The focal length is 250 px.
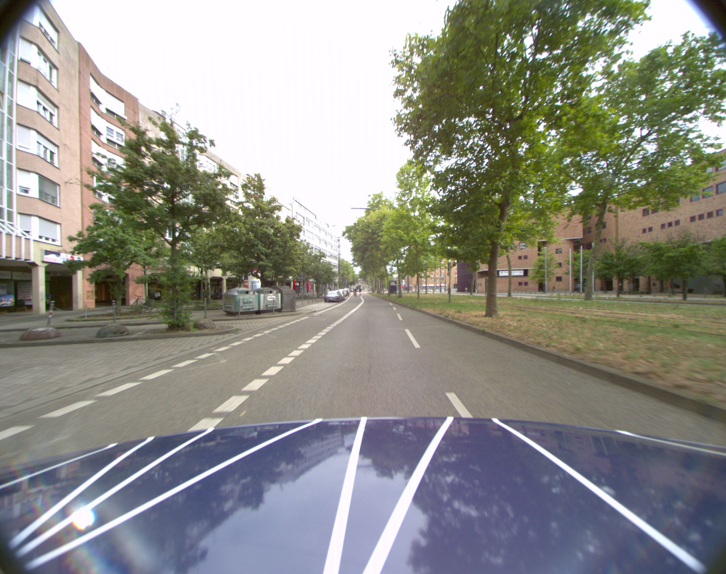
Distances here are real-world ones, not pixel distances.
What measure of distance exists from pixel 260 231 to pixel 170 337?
10988 millimetres

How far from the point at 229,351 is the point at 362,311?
11660 millimetres

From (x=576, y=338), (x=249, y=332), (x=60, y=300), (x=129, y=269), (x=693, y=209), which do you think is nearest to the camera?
(x=576, y=338)

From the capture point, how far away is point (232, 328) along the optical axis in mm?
11790

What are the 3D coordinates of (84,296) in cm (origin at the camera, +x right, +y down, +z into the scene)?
(-2198, 54, 2001)

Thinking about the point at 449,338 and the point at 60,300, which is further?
the point at 60,300

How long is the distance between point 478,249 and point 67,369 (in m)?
12.4

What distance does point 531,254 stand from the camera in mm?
63123

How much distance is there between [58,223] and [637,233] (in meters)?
82.2

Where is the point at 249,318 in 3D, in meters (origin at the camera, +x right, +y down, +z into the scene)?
(-6.58, 1.64, 14.63)

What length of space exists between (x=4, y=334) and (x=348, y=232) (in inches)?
1366

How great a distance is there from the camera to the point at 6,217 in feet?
47.3

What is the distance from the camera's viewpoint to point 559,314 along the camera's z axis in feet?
46.0

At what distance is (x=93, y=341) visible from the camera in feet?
26.8

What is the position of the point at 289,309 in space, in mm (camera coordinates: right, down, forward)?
(-5163, 1309, 17472)

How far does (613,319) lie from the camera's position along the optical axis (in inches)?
456

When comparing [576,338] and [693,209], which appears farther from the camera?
[693,209]

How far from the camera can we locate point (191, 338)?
29.0 ft

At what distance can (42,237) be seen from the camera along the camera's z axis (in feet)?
53.6

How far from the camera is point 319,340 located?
851cm

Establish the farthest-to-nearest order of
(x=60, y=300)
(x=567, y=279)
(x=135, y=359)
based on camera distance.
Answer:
1. (x=567, y=279)
2. (x=60, y=300)
3. (x=135, y=359)

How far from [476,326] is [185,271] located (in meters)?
10.9

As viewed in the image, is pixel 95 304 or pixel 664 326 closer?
pixel 664 326
